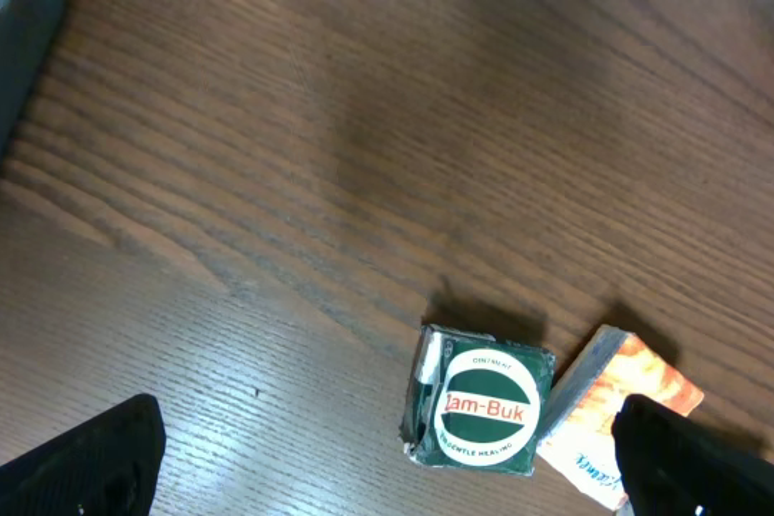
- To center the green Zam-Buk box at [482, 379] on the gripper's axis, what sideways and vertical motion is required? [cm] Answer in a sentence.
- Go 4.6 cm to the right and 7.2 cm down.
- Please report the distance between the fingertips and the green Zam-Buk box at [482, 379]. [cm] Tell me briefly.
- 12.9 cm from the fingertips.
